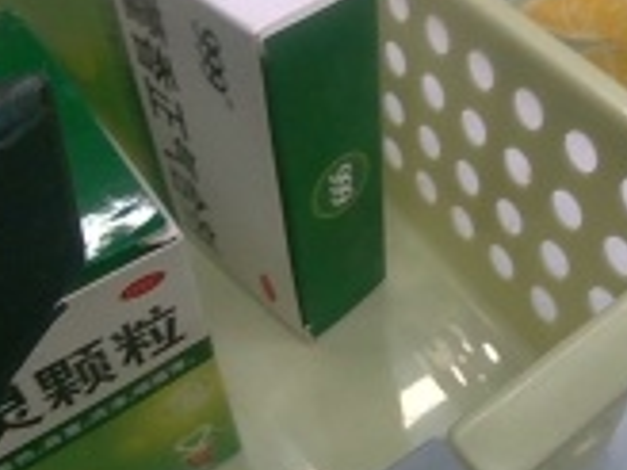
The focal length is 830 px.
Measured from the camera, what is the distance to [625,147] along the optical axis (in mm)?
139

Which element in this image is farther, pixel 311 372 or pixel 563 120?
pixel 311 372

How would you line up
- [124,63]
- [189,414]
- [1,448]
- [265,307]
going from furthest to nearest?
[265,307] > [124,63] > [189,414] > [1,448]

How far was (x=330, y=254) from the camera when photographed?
0.193 m

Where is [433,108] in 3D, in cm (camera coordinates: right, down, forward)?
(2.8, -2.9, 19.1)

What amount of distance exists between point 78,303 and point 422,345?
96mm

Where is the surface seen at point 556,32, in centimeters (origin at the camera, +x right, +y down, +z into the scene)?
(7.8, -6.5, 25.5)

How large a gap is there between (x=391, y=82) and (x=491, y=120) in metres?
0.039

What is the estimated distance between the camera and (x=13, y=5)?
0.233 metres

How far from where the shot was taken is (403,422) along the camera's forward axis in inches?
7.65

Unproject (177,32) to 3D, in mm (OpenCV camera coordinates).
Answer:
(-26, -39, 164)

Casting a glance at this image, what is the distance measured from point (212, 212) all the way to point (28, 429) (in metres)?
0.072

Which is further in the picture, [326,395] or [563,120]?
[326,395]

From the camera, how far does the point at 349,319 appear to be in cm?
21.3

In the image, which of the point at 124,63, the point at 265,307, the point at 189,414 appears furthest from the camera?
the point at 265,307

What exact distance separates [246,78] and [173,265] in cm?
3.6

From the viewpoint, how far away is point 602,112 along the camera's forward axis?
0.463 ft

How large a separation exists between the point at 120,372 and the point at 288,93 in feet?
0.185

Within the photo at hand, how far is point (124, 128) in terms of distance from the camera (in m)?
0.220

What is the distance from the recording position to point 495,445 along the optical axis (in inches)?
4.02

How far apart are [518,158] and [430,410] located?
0.064 meters

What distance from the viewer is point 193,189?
20.7cm

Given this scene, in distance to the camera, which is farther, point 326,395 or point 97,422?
point 326,395
